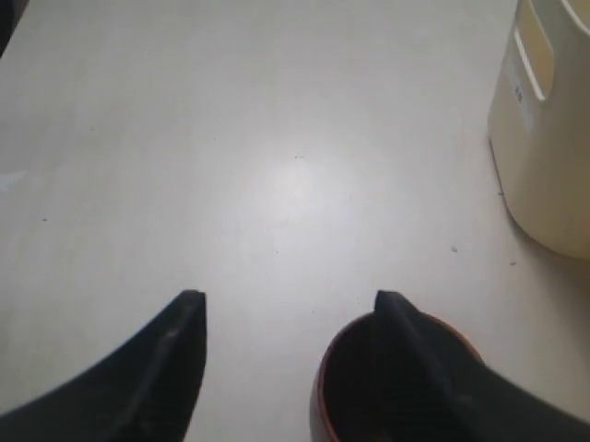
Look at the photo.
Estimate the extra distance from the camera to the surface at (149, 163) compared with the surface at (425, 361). 29.2 cm
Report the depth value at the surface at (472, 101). 39.5 cm
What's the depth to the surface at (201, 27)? 51.2 cm
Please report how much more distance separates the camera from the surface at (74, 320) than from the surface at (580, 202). 4.7 cm
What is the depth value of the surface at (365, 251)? 30.5 cm
